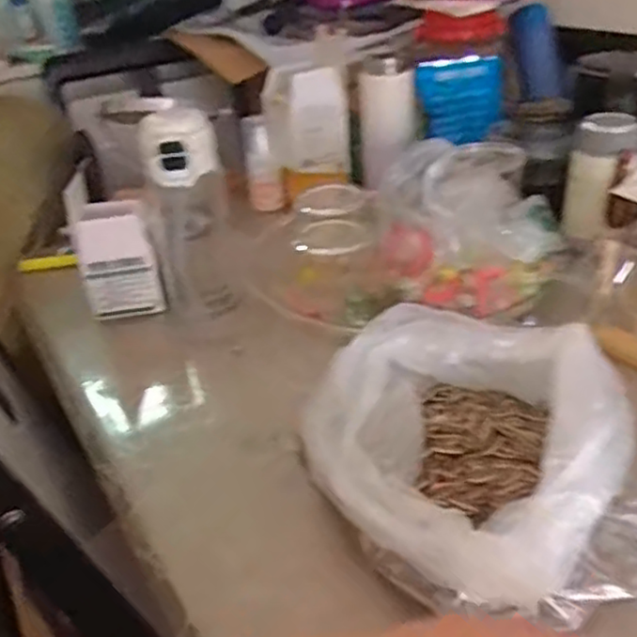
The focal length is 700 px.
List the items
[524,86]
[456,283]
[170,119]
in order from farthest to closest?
[524,86], [456,283], [170,119]

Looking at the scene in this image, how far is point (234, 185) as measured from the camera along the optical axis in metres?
1.324

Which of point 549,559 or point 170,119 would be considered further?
point 170,119

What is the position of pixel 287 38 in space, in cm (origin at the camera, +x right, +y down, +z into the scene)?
(-5.9, -54.2, 135.4)

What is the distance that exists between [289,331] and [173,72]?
1.107 m

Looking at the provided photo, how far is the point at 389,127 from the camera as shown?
3.163 ft

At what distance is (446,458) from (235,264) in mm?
438

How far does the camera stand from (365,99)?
93.4 cm

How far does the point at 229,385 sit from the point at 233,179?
2.335ft

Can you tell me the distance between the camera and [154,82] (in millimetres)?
1537

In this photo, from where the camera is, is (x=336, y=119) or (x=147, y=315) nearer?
(x=147, y=315)

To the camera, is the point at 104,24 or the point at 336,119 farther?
the point at 104,24

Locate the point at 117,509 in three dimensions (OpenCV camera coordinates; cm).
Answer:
(-15.7, 14.9, 54.6)

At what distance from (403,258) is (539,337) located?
11.10 inches

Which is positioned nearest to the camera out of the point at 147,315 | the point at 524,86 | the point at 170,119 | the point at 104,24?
the point at 170,119

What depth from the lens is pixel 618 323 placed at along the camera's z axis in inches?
24.40

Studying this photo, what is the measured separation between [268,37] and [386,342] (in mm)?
1030

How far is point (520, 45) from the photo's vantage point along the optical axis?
1086 millimetres

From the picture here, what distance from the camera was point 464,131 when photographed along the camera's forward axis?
1.131m

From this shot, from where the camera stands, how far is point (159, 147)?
0.608 m

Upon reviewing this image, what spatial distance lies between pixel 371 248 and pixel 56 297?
487mm

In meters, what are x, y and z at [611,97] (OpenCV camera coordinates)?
(0.366, -0.277, 0.879)

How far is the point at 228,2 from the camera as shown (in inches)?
55.70
